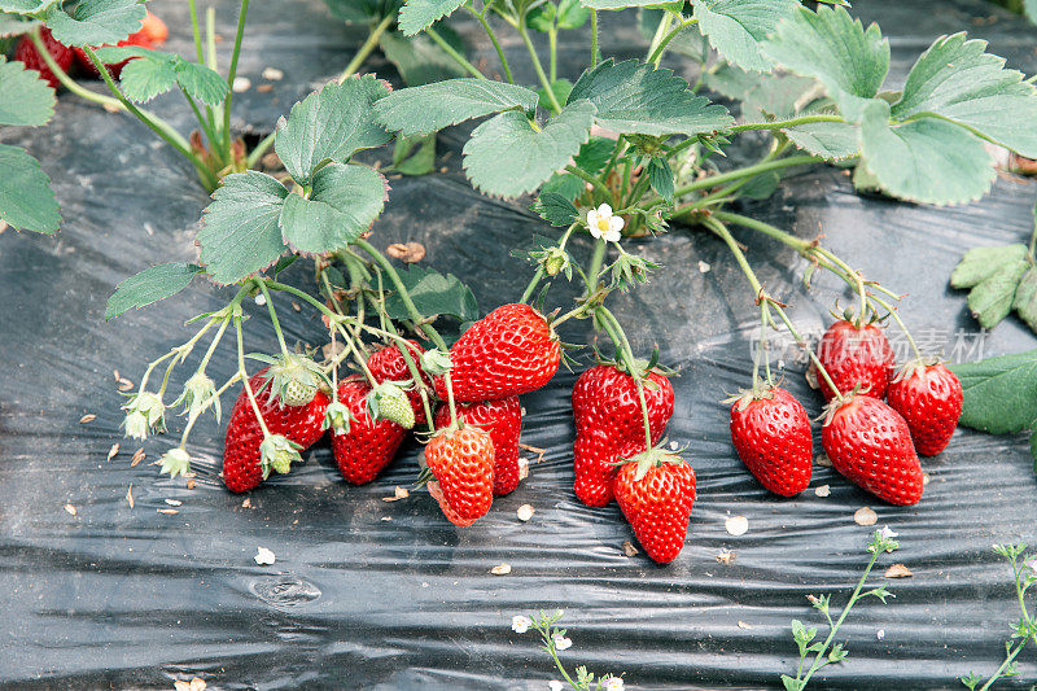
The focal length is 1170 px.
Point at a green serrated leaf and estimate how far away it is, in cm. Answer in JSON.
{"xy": [647, 101], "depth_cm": 39.5}
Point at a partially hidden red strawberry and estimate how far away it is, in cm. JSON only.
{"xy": [613, 425], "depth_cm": 42.4}
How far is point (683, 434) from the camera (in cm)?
45.6
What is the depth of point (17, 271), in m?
0.48
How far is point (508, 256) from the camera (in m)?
0.49
